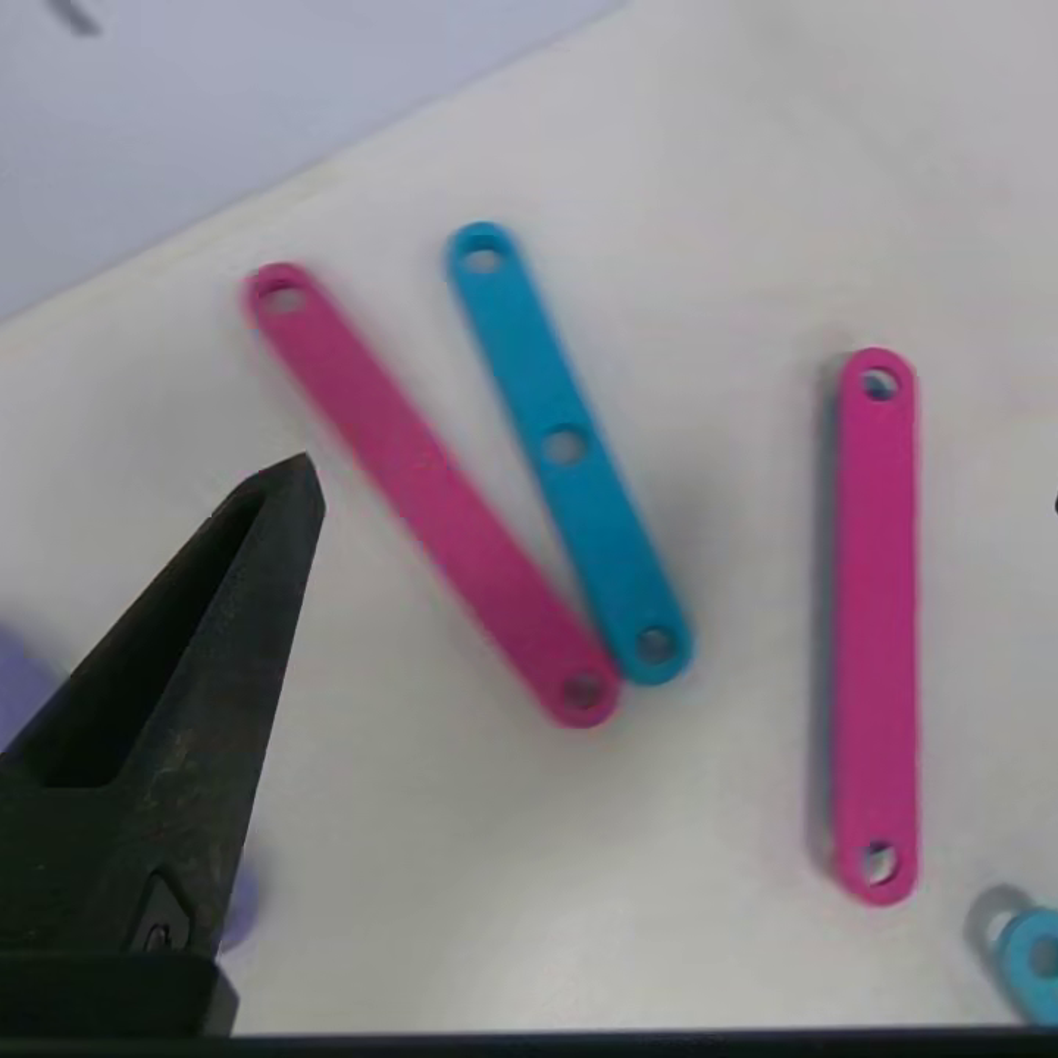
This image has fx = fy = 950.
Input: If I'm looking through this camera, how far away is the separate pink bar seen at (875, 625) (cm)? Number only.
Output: 22.3
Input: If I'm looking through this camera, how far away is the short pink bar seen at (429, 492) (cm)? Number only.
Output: 21.4
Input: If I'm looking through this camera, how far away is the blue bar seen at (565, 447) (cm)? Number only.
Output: 22.8
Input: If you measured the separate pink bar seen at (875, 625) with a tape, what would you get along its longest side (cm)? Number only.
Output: 13.3
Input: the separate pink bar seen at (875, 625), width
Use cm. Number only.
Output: 2.1
